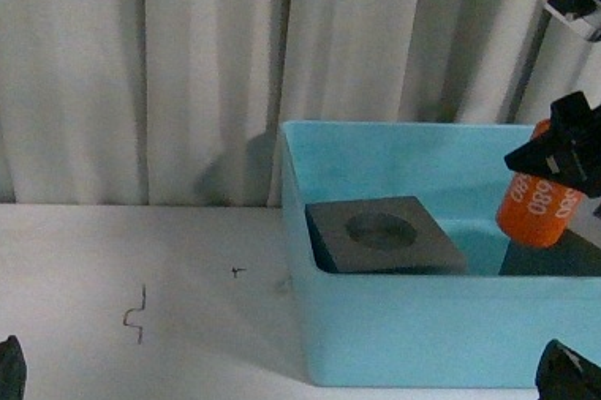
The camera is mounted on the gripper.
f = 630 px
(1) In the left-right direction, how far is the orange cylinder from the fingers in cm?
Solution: 21.5 right
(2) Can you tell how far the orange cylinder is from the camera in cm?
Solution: 42.6
